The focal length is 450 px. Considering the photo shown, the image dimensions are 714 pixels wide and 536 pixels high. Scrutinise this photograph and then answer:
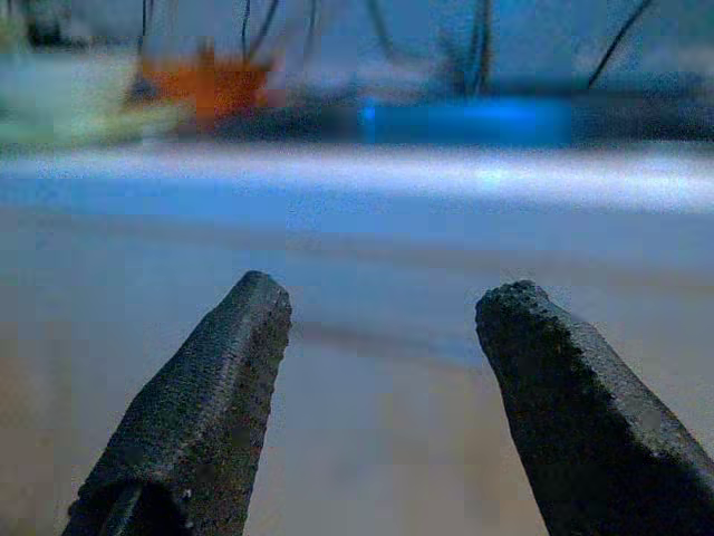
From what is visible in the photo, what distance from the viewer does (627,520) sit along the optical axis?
0.199 feet

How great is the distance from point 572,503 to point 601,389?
20mm

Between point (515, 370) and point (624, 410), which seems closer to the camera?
point (624, 410)

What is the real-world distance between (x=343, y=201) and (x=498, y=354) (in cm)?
15.2

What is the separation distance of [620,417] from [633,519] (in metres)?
0.013

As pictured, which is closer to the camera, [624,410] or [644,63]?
[624,410]

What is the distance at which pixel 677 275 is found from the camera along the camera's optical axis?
200mm

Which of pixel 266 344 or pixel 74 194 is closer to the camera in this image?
pixel 266 344

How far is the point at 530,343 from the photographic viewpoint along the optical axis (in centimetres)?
8.4

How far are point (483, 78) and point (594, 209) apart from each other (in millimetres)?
518

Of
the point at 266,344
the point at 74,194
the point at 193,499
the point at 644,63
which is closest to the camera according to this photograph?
the point at 193,499

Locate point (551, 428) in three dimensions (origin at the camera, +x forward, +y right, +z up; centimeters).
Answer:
(7.6, 3.3, -2.9)

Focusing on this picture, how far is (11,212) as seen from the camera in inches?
13.29

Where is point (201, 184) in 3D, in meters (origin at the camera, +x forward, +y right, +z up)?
(0.265, -0.091, 0.045)

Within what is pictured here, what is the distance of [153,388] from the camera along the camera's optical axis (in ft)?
0.219

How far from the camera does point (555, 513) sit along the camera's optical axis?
0.074m

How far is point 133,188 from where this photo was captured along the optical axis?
0.937 ft

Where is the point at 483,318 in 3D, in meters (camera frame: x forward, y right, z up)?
(0.106, 0.030, -0.014)

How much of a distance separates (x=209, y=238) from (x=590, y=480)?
25.5 cm

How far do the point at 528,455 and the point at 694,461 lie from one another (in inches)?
1.27

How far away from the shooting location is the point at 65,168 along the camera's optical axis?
302 millimetres

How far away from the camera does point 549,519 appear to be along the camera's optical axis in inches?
3.00

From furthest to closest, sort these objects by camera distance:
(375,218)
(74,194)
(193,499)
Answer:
(74,194) → (375,218) → (193,499)
